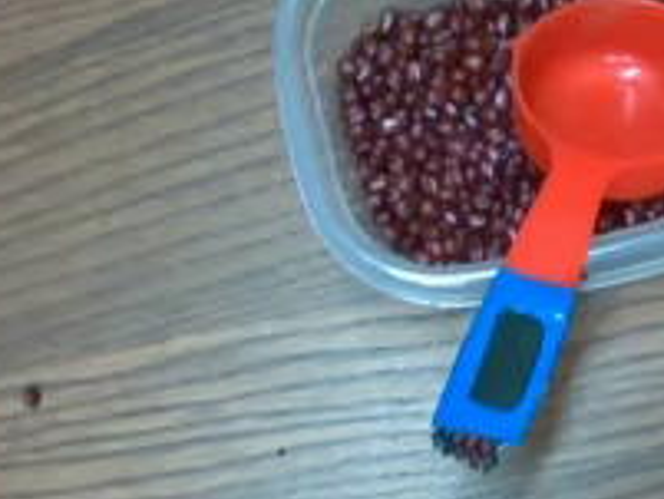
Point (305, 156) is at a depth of 30.2 centimeters.
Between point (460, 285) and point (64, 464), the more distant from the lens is point (64, 464).
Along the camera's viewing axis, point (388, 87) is 34.2 centimeters out.
